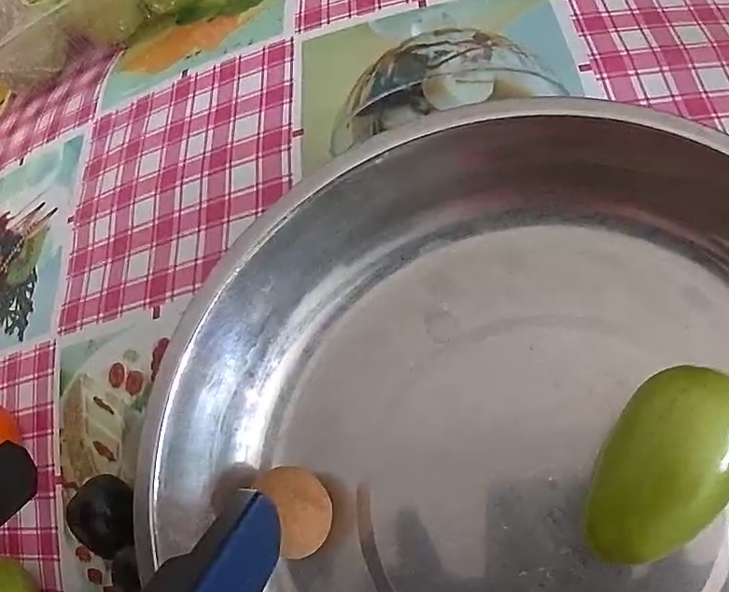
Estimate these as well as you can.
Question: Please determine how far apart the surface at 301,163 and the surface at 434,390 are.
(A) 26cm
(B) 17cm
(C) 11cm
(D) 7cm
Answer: C

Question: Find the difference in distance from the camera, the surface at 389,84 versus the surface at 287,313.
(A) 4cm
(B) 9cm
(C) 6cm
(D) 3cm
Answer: A

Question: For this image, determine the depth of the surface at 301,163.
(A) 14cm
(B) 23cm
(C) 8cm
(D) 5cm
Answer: B

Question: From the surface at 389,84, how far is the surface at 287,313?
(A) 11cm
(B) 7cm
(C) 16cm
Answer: A

